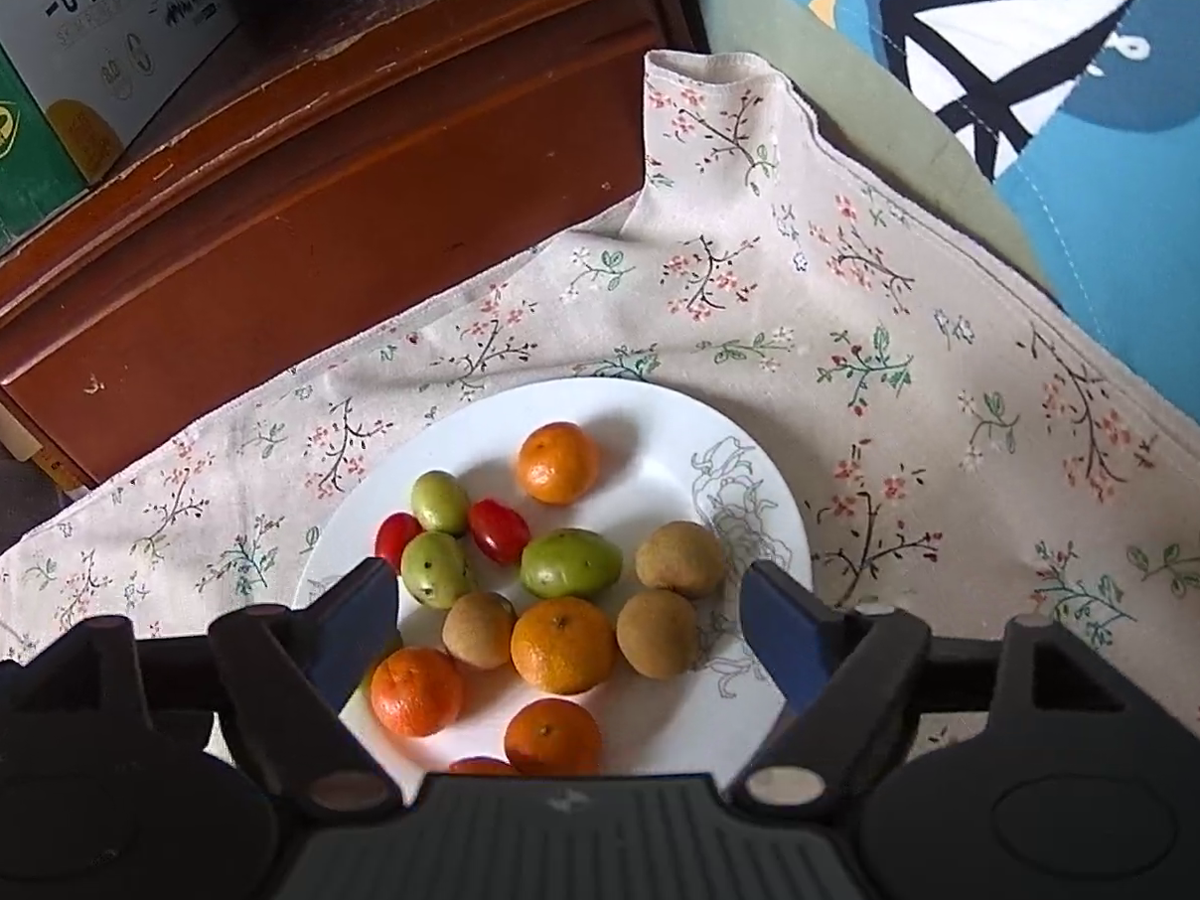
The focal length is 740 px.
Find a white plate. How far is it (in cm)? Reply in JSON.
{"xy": [673, 459], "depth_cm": 28.5}
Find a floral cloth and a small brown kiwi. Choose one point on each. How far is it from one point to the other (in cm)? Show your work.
Floral cloth: pixel (975, 468), depth ≈ 23.9 cm
Small brown kiwi: pixel (677, 557), depth ≈ 23.6 cm
Offset in the image plane ≈ 11.6 cm
Depth offset = 23.9 - 23.6 = 0.3 cm
Total distance = √(offset in the image plane² + depth offset²) = √(11.6² + 0.3²) = 11.6 cm
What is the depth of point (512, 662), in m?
0.25
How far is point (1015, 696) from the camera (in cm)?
6.5
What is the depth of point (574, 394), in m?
0.32
